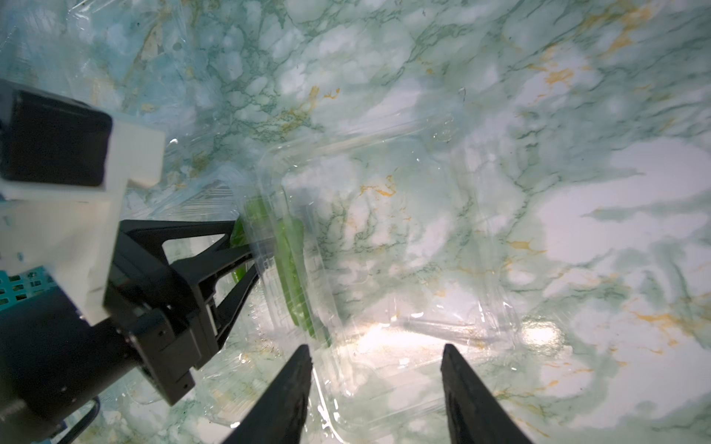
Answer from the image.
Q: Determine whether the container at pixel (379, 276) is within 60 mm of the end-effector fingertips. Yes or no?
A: no
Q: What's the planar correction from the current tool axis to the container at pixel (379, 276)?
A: 8 mm to the right / 35 mm down
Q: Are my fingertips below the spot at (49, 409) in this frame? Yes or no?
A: no
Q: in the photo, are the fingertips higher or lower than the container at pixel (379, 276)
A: lower
